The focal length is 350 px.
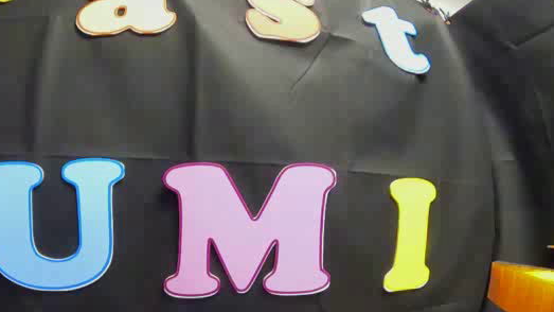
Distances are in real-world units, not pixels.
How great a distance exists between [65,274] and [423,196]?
829mm

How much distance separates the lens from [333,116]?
2.554 ft

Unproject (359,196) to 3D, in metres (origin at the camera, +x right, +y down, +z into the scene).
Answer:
(0.190, 0.095, 0.748)

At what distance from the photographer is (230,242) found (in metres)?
0.64

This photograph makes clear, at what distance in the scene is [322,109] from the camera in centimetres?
77.2

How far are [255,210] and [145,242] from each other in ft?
0.76

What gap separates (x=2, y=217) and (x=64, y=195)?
0.15m

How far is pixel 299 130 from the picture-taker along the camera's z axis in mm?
739

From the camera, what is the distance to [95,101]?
24.29 inches

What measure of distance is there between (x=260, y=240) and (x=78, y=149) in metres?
0.42

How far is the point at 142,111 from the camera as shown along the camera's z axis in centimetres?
64.1

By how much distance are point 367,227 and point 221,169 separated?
0.36 m

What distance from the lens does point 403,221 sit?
753 mm

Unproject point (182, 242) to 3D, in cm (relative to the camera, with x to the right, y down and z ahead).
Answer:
(-17.8, 18.9, 61.3)

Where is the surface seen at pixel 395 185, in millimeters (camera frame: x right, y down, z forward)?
(282, 64, 762)

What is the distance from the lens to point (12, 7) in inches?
23.21

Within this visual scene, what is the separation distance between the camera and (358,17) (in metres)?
0.89

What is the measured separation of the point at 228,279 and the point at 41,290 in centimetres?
39.4
